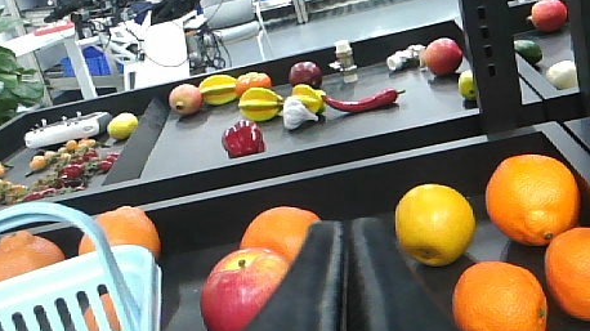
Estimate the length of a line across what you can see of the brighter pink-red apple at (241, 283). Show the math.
Actual size ≈ 8.5 cm
Edge pixels: (206, 328), (267, 250)
Size in the image = √((267 − 206)² + (328 − 250)²) = 99 px
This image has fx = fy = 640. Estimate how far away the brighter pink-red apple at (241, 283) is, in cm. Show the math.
Depth = focal length × actual size ÷ size in the image = 640 × 8.5 ÷ 99 = 54.9 cm
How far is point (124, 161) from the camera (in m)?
1.156
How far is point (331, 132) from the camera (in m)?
1.149
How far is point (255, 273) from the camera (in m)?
0.569
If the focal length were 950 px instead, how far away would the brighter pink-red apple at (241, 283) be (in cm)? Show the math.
Depth = focal length × actual size ÷ size in the image = 950 × 8.5 ÷ 99 = 81.6 cm
